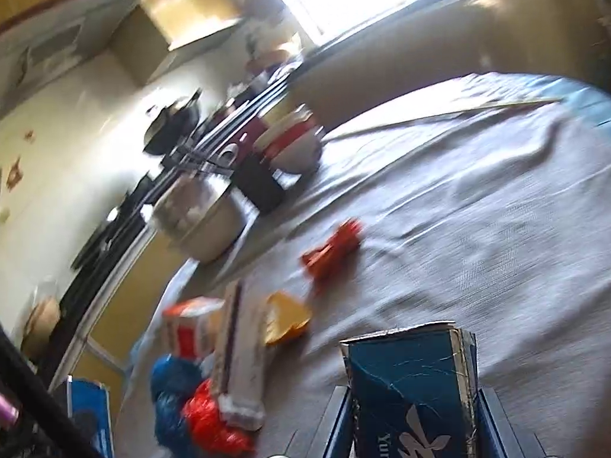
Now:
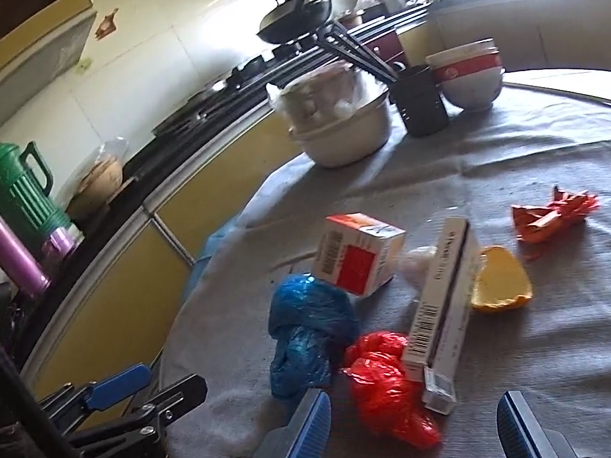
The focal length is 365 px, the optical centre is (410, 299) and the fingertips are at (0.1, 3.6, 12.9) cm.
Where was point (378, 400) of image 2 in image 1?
[197, 427]
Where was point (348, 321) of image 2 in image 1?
[195, 379]
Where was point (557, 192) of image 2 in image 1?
[339, 228]
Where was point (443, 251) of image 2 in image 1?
[225, 312]
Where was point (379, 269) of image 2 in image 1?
[203, 337]
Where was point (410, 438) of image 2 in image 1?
[222, 449]
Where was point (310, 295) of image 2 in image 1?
[167, 368]
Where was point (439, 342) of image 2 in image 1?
[229, 376]
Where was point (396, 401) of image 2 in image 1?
[207, 424]
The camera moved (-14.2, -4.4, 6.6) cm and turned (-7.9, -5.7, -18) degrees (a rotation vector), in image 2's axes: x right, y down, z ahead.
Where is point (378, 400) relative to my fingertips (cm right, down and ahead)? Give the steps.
In image 1: (197, 427)
Lens distortion: too large to triangulate
Estimated depth ~ 20.1 cm
Right of the camera = (x - centre x) * depth / focal length = (378 - 410) * 20.1 / 365 = -1.8 cm
Down from the camera = (y - centre y) * depth / focal length = (400 - 299) * 20.1 / 365 = 5.6 cm
Offset = (right, down, depth) - fingertips = (-1.8, 5.6, 20.1) - (0.1, 3.6, 12.9) = (-1.9, 2.0, 7.2) cm
Between the fingers? no
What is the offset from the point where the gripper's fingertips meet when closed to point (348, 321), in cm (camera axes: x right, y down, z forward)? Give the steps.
In image 1: (195, 379)
Lens distortion: too large to triangulate
Estimated depth ~ 26.2 cm
Right of the camera = (x - centre x) * depth / focal length = (348 - 410) * 26.2 / 365 = -4.5 cm
Down from the camera = (y - centre y) * depth / focal length = (321 - 299) * 26.2 / 365 = 1.6 cm
Offset = (right, down, depth) - fingertips = (-4.5, 1.6, 26.2) - (0.1, 3.6, 12.9) = (-4.6, -2.0, 13.3) cm
Between the fingers? no
